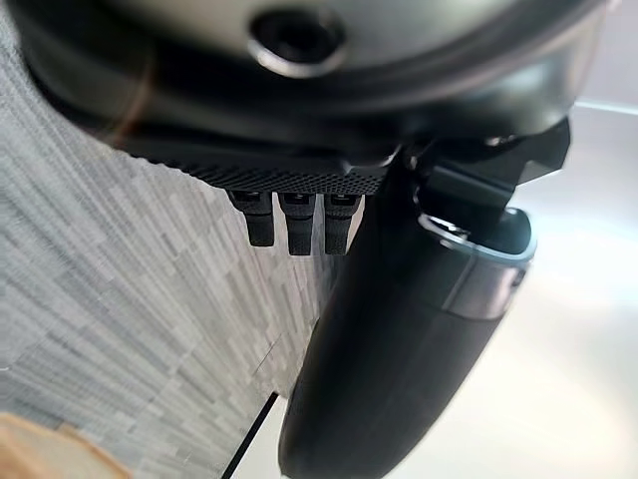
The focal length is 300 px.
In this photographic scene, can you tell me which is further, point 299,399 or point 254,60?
point 299,399

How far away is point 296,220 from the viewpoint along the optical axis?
169mm

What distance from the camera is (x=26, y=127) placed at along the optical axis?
0.503m

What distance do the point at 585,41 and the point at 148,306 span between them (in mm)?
988

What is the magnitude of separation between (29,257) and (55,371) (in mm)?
296

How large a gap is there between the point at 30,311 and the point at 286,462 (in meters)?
0.804

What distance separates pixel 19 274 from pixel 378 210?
79.8cm

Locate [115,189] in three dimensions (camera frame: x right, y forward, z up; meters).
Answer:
(-0.474, 0.659, 0.138)

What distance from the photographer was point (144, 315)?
2.766 feet

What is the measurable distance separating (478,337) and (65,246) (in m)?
0.806

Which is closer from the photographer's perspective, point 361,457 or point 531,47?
point 531,47

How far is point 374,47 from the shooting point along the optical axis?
0.043 meters

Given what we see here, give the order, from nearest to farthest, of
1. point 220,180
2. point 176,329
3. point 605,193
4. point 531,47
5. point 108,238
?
point 531,47 → point 220,180 → point 108,238 → point 176,329 → point 605,193

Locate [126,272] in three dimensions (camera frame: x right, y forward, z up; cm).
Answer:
(-51.3, 75.1, -5.1)

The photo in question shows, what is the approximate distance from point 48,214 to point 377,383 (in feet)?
2.486

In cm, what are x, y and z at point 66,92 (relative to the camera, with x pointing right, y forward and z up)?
(-4.6, 5.2, 2.8)

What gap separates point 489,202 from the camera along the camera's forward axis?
6.2cm

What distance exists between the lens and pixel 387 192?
0.063m

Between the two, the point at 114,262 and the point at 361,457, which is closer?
the point at 361,457

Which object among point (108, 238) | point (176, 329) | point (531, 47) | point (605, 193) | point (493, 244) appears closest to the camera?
point (531, 47)

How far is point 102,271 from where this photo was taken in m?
0.702

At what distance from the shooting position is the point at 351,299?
0.066m

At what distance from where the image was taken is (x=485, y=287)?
0.056 meters
